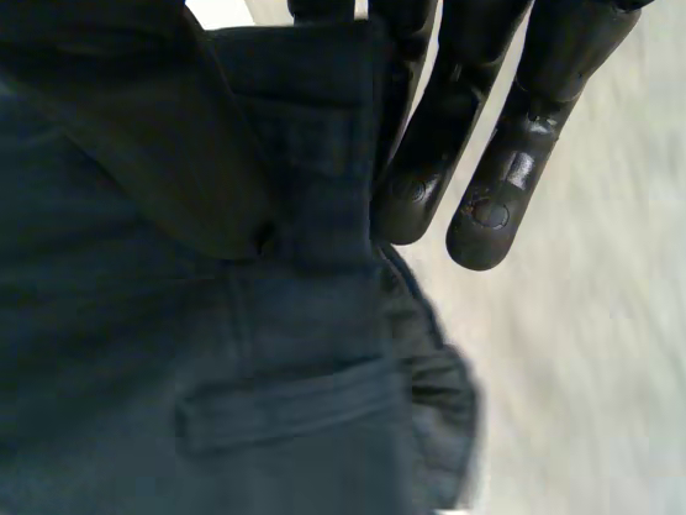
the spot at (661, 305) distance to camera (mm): 552
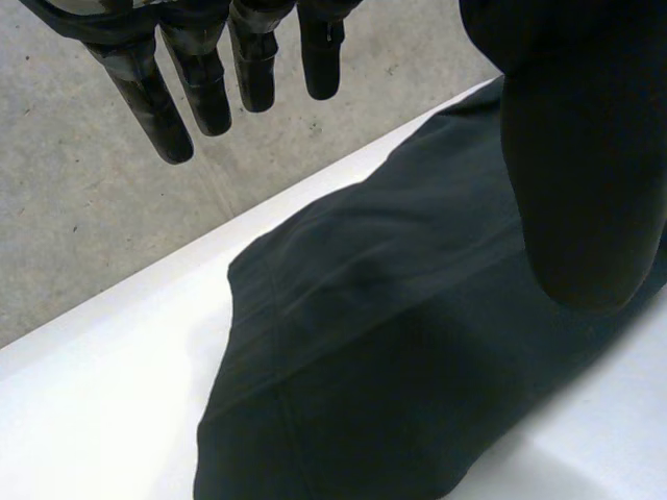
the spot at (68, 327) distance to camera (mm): 539
